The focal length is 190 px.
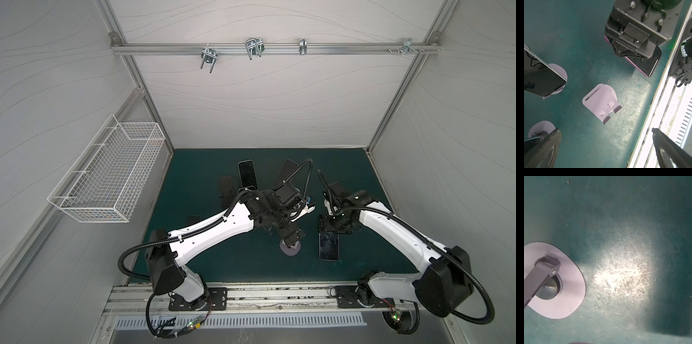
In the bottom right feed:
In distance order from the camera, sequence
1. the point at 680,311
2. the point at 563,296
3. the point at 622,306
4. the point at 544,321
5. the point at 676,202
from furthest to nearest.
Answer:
the point at 544,321 > the point at 563,296 > the point at 622,306 > the point at 680,311 > the point at 676,202

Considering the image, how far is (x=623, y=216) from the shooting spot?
0.176m

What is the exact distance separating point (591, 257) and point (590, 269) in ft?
0.040

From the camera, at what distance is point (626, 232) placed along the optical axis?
0.180m

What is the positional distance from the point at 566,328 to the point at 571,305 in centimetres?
3.4

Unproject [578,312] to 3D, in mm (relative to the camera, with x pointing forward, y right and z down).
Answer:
(233, -31, 57)

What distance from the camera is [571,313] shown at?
23.7 cm

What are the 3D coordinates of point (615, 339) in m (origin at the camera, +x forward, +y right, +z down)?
(0.228, 0.011, 0.089)

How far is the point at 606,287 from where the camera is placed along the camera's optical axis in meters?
0.208

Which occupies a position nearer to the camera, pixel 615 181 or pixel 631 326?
pixel 615 181

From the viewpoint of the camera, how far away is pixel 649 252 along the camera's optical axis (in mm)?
178

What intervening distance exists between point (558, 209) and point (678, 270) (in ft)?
0.423

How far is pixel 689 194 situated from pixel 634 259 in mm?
77

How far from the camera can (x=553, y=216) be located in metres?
0.203

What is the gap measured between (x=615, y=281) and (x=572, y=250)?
53 mm

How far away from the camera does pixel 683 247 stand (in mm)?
163

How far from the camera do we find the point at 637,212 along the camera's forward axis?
0.170 m

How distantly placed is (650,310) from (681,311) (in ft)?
0.107

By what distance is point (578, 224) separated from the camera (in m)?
0.196

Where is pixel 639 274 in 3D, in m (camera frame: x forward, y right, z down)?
(0.189, 0.034, 0.014)

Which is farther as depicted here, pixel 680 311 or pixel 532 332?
pixel 532 332

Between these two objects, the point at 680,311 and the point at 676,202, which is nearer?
the point at 676,202

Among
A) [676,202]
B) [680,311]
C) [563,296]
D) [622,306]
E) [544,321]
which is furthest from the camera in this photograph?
[544,321]
